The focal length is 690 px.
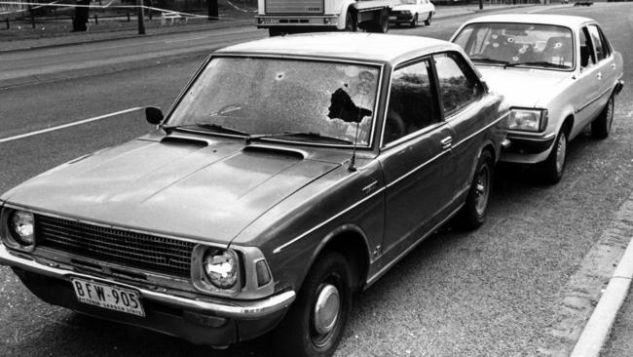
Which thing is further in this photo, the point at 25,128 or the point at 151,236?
the point at 25,128

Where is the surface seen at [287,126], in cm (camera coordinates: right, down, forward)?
(-17, -31, 412)

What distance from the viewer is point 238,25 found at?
106 ft

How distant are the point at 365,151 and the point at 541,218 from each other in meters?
2.80

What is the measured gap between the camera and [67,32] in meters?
28.9

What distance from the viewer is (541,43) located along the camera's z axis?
7.82 metres

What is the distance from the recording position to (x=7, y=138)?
8.91m

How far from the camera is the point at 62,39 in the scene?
25.1m

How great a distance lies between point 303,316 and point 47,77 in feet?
42.4

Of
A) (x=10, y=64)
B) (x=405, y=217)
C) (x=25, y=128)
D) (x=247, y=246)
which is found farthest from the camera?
(x=10, y=64)

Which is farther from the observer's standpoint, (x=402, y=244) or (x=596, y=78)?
(x=596, y=78)

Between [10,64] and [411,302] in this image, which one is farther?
[10,64]

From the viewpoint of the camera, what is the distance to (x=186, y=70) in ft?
51.7

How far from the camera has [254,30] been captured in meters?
27.8

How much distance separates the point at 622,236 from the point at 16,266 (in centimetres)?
459

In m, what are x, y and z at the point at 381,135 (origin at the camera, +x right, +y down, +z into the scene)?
(0.38, -0.25, 4.03)

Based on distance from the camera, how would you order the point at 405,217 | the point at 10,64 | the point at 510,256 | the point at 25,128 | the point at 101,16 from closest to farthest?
the point at 405,217, the point at 510,256, the point at 25,128, the point at 10,64, the point at 101,16

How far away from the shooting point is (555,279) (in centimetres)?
485

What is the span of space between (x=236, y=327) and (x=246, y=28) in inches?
1086

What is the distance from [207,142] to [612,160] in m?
5.58

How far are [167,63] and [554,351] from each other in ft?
48.2

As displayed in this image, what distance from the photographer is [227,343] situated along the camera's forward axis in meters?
3.16

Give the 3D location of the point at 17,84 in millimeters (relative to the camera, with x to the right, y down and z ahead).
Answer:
(-6052, -1899, 13922)
